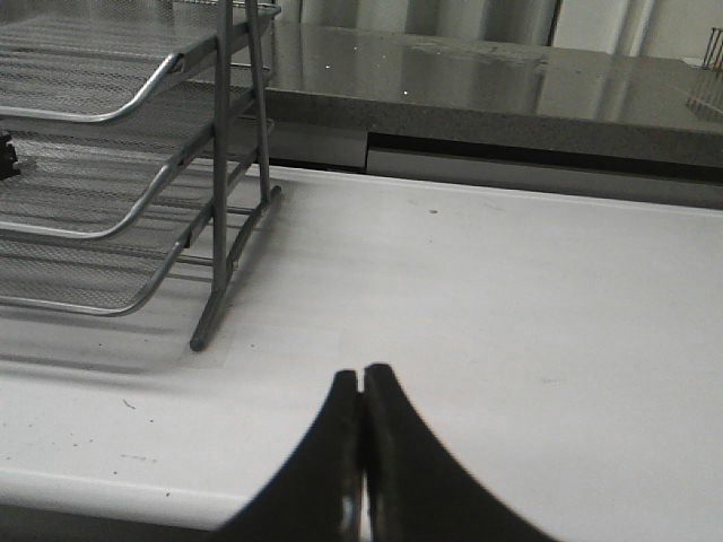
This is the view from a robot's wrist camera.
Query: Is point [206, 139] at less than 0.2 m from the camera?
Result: no
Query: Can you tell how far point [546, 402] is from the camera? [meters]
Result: 0.367 m
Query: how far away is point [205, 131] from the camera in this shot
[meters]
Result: 0.376 m
